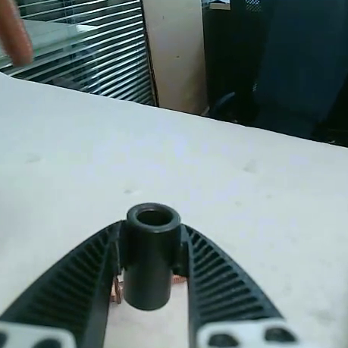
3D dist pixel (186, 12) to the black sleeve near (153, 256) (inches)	68
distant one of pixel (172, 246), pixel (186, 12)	pixel (186, 12)
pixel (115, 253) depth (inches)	5
